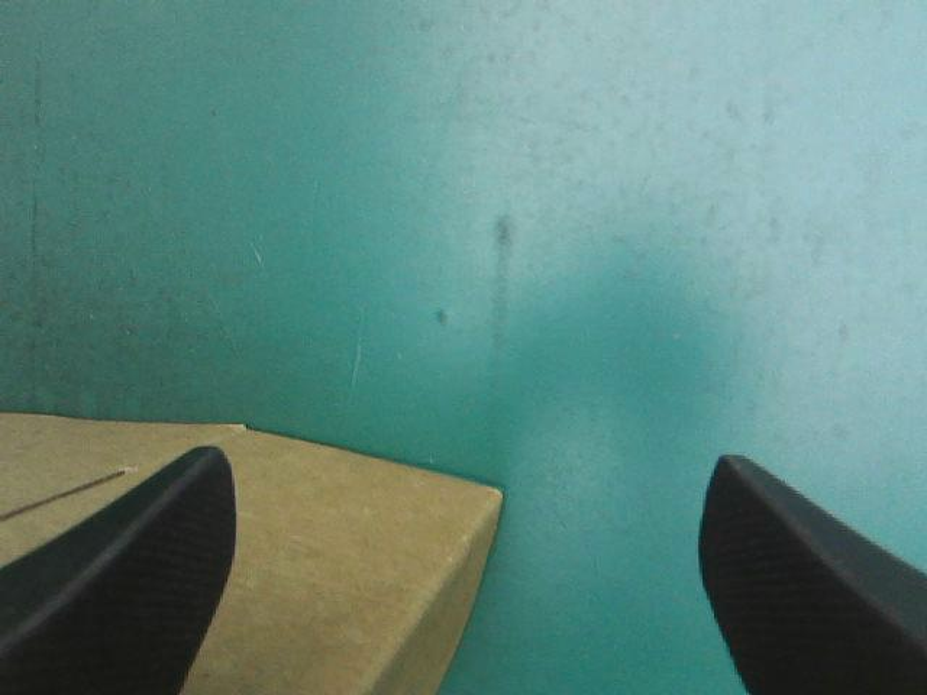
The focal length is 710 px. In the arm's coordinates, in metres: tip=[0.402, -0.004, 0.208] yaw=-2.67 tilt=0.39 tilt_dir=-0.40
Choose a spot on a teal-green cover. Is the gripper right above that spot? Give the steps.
Teal-green cover: pixel (578, 217)
Where the gripper would land: (559, 383)
Error right in the image ≈ 0.004 m
Error up in the image ≈ 0.057 m
Image right, in the arm's axes = (cos(yaw), sin(yaw)) = (cos(-2.67), sin(-2.67)) = (-0.891, -0.454)
Image up, in the arm's axes = (-sin(yaw), cos(yaw)) = (0.454, -0.891)
Move = error right * image right + error up * image up = 0.004 * (-0.891, -0.454) + 0.057 * (0.454, -0.891) = (0.022, -0.053) m
New position = tip + move = (0.402, -0.004) + (0.022, -0.053) = (0.424, -0.057) m
Distance to move = sqrt(0.022^2 + (-0.053)^2) = 0.057 m
Lined up (within 0.02 m)? 0.057 >= 0.02, so no
